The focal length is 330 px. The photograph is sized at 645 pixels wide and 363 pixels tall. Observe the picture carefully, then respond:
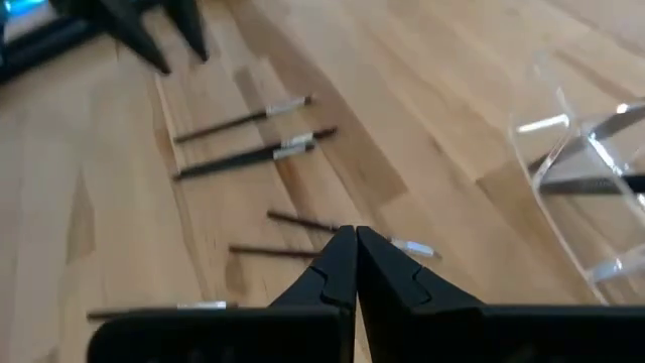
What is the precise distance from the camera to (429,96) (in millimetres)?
296

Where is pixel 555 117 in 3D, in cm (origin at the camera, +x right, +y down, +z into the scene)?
(18.1, -5.2, 25.9)

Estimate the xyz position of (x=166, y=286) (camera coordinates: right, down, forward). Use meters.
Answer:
(-0.133, 0.085, 0.265)

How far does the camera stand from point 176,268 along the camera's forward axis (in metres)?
0.271

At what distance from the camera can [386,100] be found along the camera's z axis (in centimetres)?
30.5

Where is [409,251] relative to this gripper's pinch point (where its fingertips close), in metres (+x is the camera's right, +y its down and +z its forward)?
(0.047, 0.032, 0.127)

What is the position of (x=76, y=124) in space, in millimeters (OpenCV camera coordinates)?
(-308, -70, 393)

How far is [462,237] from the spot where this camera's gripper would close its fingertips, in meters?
0.151

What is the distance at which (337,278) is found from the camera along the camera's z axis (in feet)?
0.225

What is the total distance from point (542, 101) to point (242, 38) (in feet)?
1.081

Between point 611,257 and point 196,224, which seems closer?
point 611,257

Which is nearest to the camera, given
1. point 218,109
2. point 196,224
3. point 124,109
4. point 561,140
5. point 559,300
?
point 559,300

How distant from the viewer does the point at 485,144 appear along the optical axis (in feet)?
0.859

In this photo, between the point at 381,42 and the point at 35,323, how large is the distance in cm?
41.0

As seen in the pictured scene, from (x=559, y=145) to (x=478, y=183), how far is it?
0.226 ft

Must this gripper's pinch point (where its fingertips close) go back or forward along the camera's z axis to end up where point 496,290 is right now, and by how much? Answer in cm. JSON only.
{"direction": "forward", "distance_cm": 10.3}

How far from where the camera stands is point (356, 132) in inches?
11.61

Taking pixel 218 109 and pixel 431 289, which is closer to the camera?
pixel 431 289

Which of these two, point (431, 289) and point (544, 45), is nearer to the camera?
point (431, 289)

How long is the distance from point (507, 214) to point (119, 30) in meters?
0.292

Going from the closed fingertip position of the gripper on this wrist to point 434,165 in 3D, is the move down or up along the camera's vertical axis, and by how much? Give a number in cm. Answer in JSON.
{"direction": "up", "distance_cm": 3.2}

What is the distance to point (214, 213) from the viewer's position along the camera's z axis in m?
0.289

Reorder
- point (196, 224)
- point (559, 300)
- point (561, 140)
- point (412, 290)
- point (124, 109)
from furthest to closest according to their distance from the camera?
point (124, 109), point (196, 224), point (561, 140), point (559, 300), point (412, 290)

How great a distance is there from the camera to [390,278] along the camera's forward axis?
0.069m

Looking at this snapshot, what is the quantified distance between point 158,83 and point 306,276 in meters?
0.407

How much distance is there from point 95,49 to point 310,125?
0.380m

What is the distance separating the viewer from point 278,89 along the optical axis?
34.2 cm
